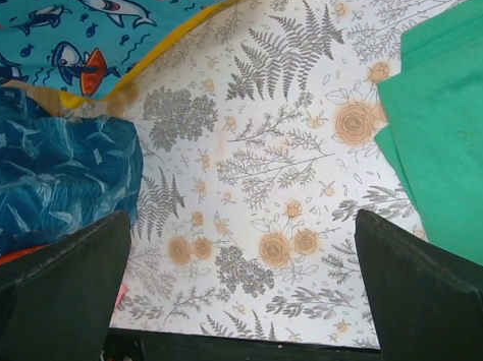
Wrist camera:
### Distance, please: fingertips to the green cloth at (475, 141).
(A) 28 centimeters
(B) 14 centimeters
A

